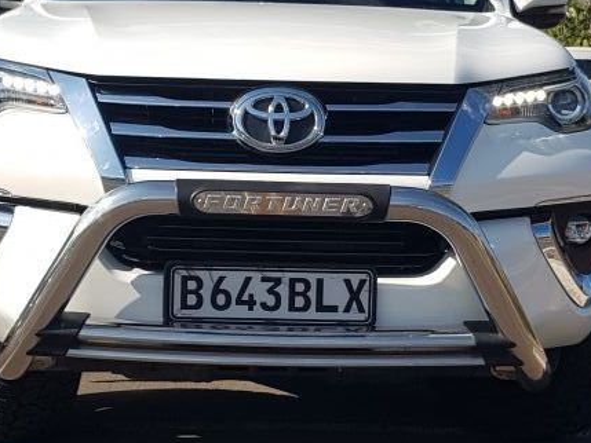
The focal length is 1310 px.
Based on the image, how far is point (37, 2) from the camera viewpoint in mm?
4509

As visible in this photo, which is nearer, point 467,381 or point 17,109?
point 17,109

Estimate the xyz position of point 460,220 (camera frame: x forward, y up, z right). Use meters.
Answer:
(3.28, 0.00, 0.41)

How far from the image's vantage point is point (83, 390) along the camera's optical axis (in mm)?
4952

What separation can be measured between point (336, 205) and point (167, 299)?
499 millimetres

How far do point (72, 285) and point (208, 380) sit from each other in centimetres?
55

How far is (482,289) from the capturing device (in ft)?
10.9

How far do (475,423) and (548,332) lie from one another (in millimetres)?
1138

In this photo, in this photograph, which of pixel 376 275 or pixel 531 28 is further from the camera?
pixel 531 28

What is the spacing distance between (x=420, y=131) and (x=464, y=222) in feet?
0.99

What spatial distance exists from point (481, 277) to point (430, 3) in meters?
1.73

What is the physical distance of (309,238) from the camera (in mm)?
3373

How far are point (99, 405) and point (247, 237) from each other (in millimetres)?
1638

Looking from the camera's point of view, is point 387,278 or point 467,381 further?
point 467,381

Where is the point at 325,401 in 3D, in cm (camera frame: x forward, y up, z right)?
(493, -68, 11)

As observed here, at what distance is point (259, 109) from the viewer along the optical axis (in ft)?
11.1

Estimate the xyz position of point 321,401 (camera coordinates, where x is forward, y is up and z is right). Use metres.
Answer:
(4.93, -0.68, 0.10)

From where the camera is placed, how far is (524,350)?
3.43 meters

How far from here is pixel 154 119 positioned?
340 centimetres

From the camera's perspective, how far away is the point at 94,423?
178 inches

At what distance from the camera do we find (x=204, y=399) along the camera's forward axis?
4867 millimetres
